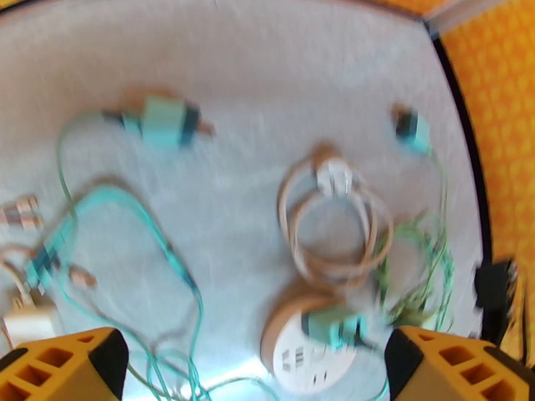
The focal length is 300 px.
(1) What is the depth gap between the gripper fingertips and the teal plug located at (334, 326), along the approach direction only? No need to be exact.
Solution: 8 centimeters
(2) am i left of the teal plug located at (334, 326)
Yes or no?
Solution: yes
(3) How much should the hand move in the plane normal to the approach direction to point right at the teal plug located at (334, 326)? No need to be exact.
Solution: 6 centimeters right, 10 centimeters down
